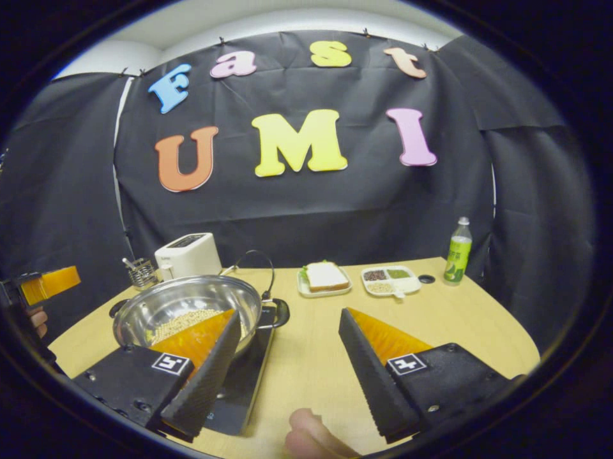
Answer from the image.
Input: is the spot at (401, 118) further away than 35 centimeters from cam
(Y/N)
Output: Y
Input: What's the camera depth reading for the spot at (460, 234)? Reply in plain English.
Output: I'd say 43.8 centimeters.
Input: What's the depth of the spot at (425, 296) in this frame? Reply in plain English.
Output: Roughly 45.4 centimeters.
Input: Need depth of the spot at (207, 269) from the camera. Reply in plain English.
Output: It's 60.0 centimeters away.
Input: For the spot at (358, 151) and the spot at (162, 294), which is farther from the camera? Reply in plain English.
Output: It would be the spot at (358, 151).
Input: Range to the spot at (377, 164)? Reply in plain English.
Output: It's about 75.1 centimeters away.
Input: Report the point-to-point distance between the spot at (207, 269) and the spot at (401, 118). Reply in plain English.
Output: roughly 101.2 centimeters
Input: What distance separates the spot at (460, 234) from the spot at (377, 164)? Reply in plain English.
Output: My estimate is 45.8 centimeters.
